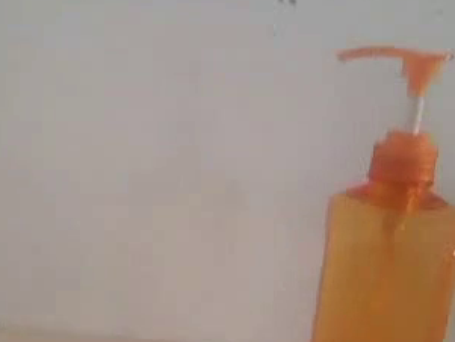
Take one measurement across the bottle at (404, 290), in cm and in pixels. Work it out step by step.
Actual size ≈ 6.9 cm
Edges: (320, 281), (451, 296)
Apparent size = sqrt((451 - 320)^2 + (296 - 281)^2) = 132 px
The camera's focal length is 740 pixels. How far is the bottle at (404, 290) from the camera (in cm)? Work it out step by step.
Distance = focal length * actual size / apparent size = 740 * 6.9 / 132 = 38.7 cm
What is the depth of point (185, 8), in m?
0.577
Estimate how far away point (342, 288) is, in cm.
40.9
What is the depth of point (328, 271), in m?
0.411
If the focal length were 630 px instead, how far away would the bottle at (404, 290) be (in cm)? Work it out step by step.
Distance = focal length * actual size / apparent size = 630 * 6.9 / 132 = 32.9 cm
